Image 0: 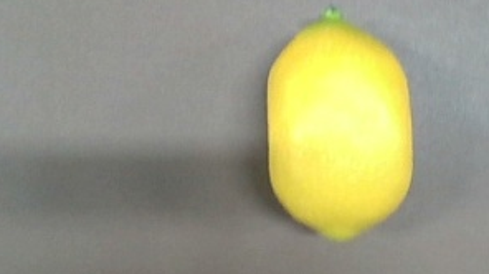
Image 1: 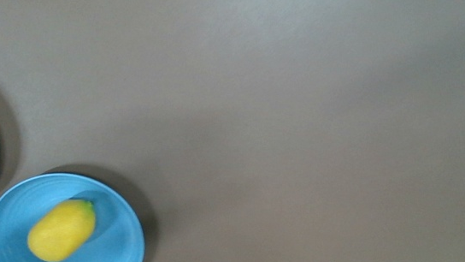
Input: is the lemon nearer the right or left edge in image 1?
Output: left
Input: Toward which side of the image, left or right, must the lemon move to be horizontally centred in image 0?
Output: left
